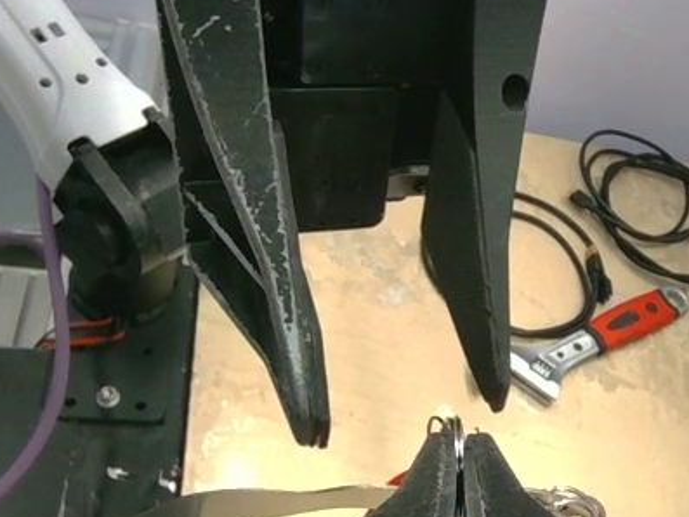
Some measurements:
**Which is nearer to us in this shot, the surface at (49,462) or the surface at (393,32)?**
The surface at (393,32) sits closer.

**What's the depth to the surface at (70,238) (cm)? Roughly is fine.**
47 centimeters from the camera.

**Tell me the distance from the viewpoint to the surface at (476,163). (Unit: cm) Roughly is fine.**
The surface at (476,163) sits about 19 centimeters away.

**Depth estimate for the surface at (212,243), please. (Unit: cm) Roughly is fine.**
22 centimeters from the camera.

